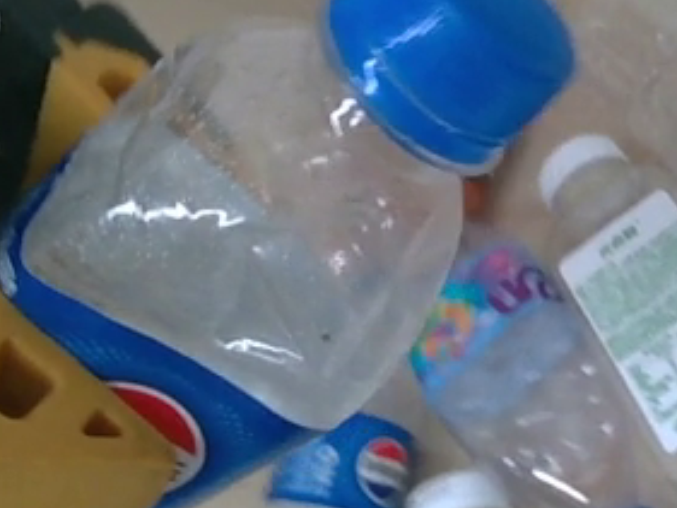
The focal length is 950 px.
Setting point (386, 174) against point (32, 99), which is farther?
point (32, 99)

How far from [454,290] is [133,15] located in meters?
0.174

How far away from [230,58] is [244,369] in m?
0.046

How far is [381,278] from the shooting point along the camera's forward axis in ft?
0.435

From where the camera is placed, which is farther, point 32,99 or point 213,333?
point 32,99

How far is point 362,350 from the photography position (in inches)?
5.50

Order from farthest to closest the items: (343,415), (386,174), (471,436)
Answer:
1. (471,436)
2. (343,415)
3. (386,174)

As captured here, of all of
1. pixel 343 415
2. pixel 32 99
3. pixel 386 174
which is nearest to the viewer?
pixel 386 174

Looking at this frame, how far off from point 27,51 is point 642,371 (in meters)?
0.235

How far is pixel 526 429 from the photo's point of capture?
1.154 feet

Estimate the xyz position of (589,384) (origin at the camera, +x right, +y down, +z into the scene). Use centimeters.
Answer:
(9.4, 4.9, 34.8)

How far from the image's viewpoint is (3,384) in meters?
0.148

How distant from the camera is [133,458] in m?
0.148

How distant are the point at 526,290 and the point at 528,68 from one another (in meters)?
0.264

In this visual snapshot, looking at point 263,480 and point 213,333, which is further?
point 263,480

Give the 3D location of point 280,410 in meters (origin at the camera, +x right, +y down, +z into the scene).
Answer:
(-0.008, 0.024, 0.150)

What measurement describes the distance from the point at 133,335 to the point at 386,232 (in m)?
0.042

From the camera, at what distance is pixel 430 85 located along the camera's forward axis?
11.7cm

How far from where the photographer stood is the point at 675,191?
0.355m

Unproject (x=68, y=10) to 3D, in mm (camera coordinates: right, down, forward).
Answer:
(-50, -46, 187)

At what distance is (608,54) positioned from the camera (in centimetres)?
45.6

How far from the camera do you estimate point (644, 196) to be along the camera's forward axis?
36.2 cm

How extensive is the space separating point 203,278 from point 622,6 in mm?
386
